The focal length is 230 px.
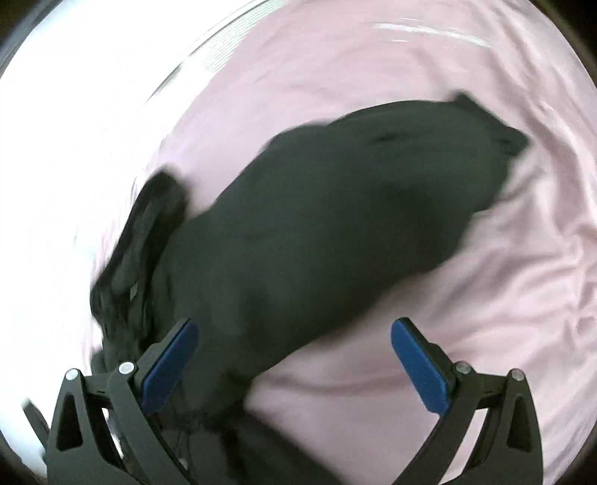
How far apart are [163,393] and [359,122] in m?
0.217

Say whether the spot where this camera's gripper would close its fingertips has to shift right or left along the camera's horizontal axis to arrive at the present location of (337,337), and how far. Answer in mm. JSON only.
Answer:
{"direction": "right", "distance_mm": 33}

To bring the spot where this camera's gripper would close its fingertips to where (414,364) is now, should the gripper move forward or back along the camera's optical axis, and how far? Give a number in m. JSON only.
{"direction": "back", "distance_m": 0.050}

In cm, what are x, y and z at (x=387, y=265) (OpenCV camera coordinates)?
(6.0, 0.8, 13.7)

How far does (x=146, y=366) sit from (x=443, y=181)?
188 millimetres

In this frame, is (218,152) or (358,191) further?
(218,152)

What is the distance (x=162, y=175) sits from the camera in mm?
407

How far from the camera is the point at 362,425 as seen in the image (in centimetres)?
12.8

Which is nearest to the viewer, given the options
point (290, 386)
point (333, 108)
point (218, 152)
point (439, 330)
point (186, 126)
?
point (439, 330)

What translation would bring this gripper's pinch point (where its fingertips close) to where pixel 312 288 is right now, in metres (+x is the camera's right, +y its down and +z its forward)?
(0.012, -0.011, 0.024)

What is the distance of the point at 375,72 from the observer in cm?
22.2

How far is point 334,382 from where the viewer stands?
6.10 inches

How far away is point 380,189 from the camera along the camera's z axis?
5.47 inches

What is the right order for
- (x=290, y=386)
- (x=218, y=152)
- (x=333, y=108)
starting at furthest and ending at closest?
(x=218, y=152), (x=333, y=108), (x=290, y=386)

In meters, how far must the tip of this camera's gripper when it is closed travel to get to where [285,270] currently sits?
0.042

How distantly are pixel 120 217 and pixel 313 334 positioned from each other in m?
1.170

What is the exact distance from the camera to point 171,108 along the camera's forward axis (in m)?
0.993

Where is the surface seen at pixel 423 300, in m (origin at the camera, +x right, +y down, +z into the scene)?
(0.091, 0.034, 0.137)

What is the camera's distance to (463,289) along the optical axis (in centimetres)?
12.1

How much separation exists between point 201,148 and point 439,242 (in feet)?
1.856

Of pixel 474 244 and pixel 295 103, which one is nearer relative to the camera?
pixel 474 244

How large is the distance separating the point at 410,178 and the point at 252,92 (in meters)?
0.486

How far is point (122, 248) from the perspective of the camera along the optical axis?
1.361 ft

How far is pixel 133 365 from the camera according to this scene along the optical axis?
63 millimetres

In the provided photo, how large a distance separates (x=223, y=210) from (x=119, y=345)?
15.17 inches

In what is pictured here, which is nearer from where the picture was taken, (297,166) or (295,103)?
(297,166)

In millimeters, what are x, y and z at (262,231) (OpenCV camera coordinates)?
(-26, -16, 184)
